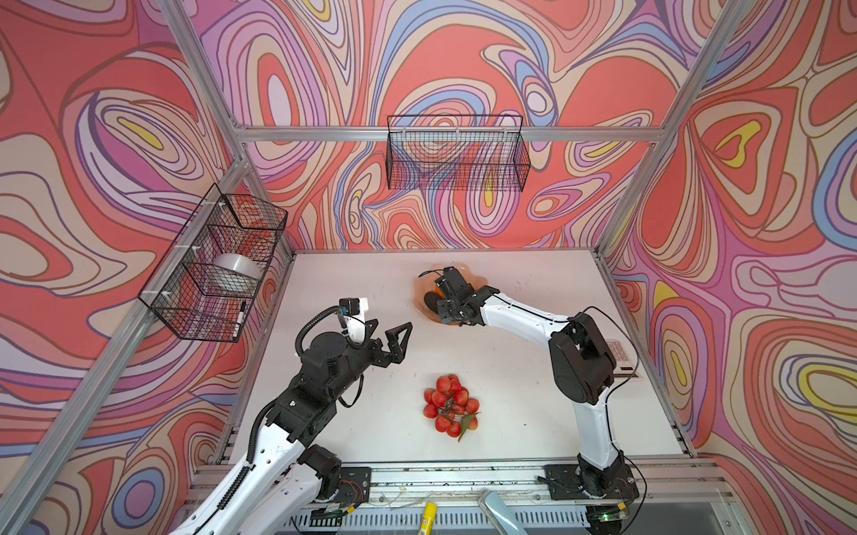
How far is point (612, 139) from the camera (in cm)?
97.6
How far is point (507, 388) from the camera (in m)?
0.909
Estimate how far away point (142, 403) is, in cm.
63.0
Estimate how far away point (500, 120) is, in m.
0.932
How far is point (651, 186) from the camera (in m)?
1.009
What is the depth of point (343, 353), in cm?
52.8
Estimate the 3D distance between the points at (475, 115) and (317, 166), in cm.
50.4
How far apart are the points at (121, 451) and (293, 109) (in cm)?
85.4
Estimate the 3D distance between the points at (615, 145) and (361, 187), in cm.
79.4
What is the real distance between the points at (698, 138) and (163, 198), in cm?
126.3
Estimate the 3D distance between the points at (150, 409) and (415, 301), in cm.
66.5
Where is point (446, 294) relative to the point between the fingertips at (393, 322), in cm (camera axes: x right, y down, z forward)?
12.0, -5.8, 6.7
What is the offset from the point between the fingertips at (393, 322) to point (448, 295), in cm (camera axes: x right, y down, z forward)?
12.4, -5.6, 6.5
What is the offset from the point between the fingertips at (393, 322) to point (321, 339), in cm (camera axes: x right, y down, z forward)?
-9.6, 0.6, -18.1
